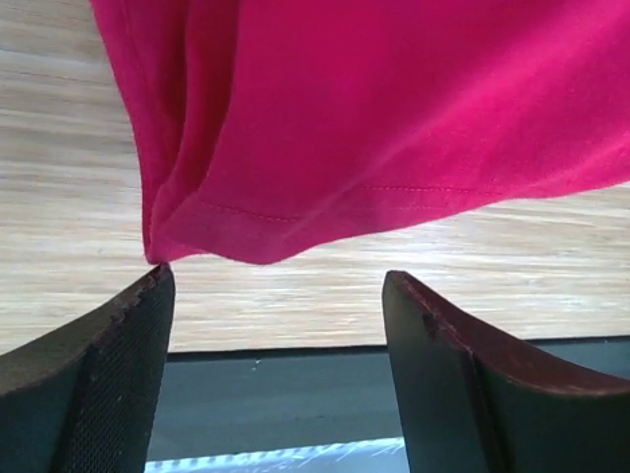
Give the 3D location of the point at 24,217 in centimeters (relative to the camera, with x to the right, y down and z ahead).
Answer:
(-9.0, -0.6, 16.0)

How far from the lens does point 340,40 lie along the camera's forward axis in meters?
0.120

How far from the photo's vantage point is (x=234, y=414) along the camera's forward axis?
0.289 m

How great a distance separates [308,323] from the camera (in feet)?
0.805

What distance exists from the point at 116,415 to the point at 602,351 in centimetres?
34.2

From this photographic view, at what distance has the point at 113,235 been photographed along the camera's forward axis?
0.574ft

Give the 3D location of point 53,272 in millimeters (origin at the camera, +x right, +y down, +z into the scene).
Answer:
(-91, 12, 180)

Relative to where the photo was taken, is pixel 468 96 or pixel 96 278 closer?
pixel 468 96

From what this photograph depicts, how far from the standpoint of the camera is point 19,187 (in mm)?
151

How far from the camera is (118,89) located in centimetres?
13.5

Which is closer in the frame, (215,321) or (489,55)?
(489,55)

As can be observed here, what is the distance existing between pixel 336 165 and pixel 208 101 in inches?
1.40

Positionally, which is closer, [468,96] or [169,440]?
[468,96]

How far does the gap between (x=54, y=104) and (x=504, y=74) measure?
0.116 m

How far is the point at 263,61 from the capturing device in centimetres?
11.9

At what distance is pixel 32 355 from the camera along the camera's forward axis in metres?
0.086

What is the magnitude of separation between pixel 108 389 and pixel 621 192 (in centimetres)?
21.9

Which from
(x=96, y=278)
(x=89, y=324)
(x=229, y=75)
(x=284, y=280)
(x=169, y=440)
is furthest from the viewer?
(x=169, y=440)

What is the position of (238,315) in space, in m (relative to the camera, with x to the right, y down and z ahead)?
(-0.033, 0.034, 0.226)

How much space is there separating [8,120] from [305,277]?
0.123m

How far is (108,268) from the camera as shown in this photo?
185 mm

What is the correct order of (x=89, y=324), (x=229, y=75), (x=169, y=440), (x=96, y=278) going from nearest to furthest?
(x=89, y=324) < (x=229, y=75) < (x=96, y=278) < (x=169, y=440)
